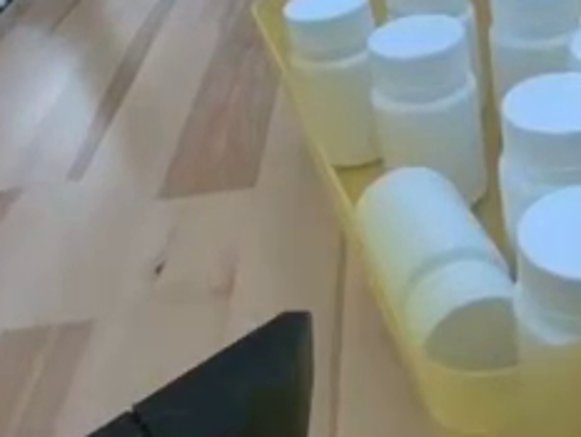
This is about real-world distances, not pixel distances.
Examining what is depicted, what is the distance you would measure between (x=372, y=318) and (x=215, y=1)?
0.346 meters

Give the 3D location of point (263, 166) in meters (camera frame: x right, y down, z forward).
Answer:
(-0.011, -0.025, 0.381)

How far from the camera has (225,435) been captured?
72mm

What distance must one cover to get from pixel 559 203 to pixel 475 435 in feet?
0.199

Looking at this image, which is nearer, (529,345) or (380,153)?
(529,345)

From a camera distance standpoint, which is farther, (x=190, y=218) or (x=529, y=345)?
(x=190, y=218)

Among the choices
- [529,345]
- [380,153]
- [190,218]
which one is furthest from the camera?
[190,218]

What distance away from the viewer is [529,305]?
7.51 inches

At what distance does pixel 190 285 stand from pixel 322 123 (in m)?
0.088

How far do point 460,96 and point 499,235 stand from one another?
0.056 metres

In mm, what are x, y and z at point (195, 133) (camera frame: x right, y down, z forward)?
(-46, -43, 419)

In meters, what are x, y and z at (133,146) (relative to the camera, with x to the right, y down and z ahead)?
(-0.077, -0.037, 0.424)

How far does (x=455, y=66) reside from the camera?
28.3 centimetres

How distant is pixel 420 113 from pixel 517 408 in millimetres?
137

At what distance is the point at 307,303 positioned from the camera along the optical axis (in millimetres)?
299

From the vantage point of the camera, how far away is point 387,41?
0.290m

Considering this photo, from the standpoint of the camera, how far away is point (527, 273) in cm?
18.7

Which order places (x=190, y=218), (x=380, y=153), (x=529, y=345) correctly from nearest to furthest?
(x=529, y=345) → (x=380, y=153) → (x=190, y=218)

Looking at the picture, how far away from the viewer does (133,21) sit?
56.8cm

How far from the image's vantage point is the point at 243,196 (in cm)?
36.6

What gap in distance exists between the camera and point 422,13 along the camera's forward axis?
32.6cm

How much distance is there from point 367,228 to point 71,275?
154 mm
